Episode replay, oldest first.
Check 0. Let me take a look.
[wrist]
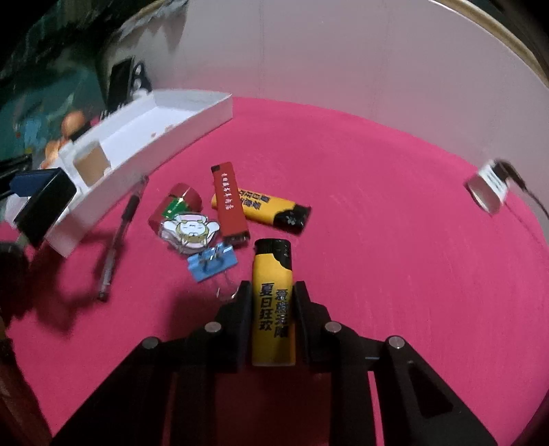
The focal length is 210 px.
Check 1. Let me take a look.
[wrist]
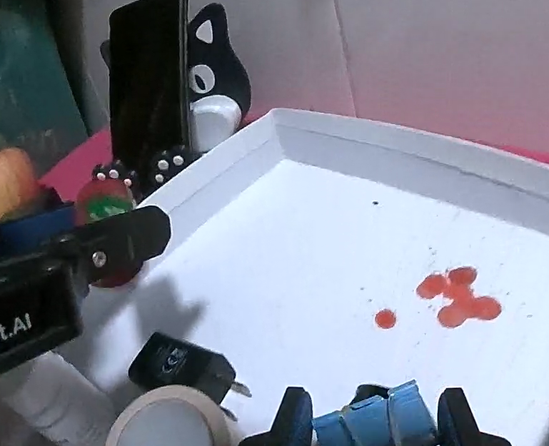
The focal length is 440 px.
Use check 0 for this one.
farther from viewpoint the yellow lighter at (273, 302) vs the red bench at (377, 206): the red bench
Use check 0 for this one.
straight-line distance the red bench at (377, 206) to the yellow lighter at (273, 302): 5 inches
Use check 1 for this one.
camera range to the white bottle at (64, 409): 6 inches
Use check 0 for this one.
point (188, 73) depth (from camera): 13 inches
